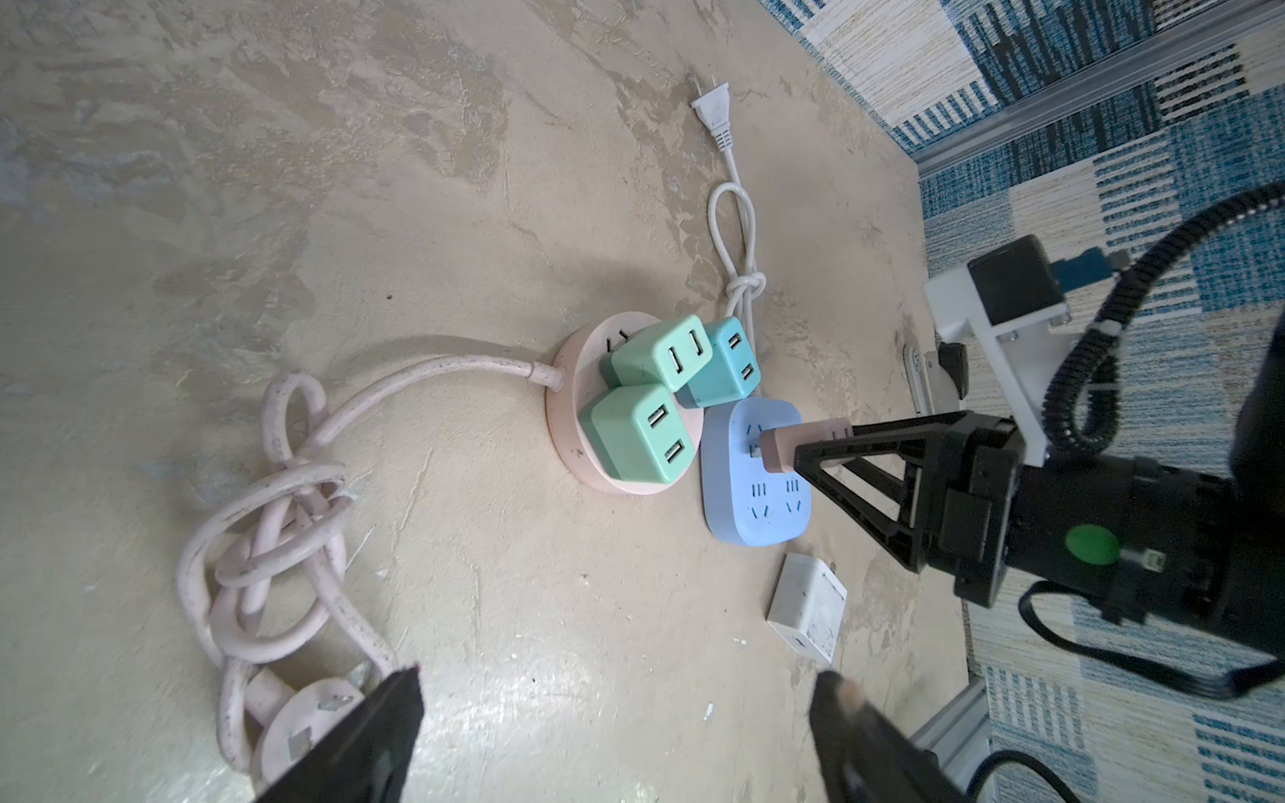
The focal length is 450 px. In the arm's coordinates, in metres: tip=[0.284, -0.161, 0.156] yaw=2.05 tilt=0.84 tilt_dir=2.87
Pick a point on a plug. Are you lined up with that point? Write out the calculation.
Plug: pixel (636, 430)
Where the gripper would land, going straight down: (423, 535)
Offset right in the image ≈ 0.069 m
Offset up in the image ≈ 0.044 m
Image right, in the arm's axes = (cos(yaw), sin(yaw)) = (cos(2.05), sin(2.05)) = (-0.461, 0.887)
Image up, in the arm's axes = (-sin(yaw), cos(yaw)) = (-0.887, -0.461)
Move = offset right × image right + offset up × image up = 0.069 × (-0.461, 0.887) + 0.044 × (-0.887, -0.461) = (-0.071, 0.041) m
Goal = tip + move = (0.284, -0.161) + (-0.071, 0.041) = (0.213, -0.120) m
Length of the move = √((-0.071)² + 0.041²) = 0.082 m
Lined up (within 0.02 m)? 0.082 ≥ 0.02, so no
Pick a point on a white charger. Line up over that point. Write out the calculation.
White charger: pixel (810, 597)
Where the gripper would land, going straight down: (423, 535)
Offset right in the image ≈ 0.273 m
Offset up in the image ≈ -0.072 m
Image right, in the arm's axes = (cos(yaw), sin(yaw)) = (cos(2.05), sin(2.05)) = (-0.461, 0.887)
Image up, in the arm's axes = (-sin(yaw), cos(yaw)) = (-0.887, -0.461)
Move = offset right × image right + offset up × image up = 0.273 × (-0.461, 0.887) + (-0.072) × (-0.887, -0.461) = (-0.062, 0.275) m
Goal = tip + move = (0.284, -0.161) + (-0.062, 0.275) = (0.222, 0.114) m
Length of the move = √((-0.062)² + 0.275²) = 0.282 m
Lined up to begin with (within 0.02 m)? 0.282 ≥ 0.02, so no
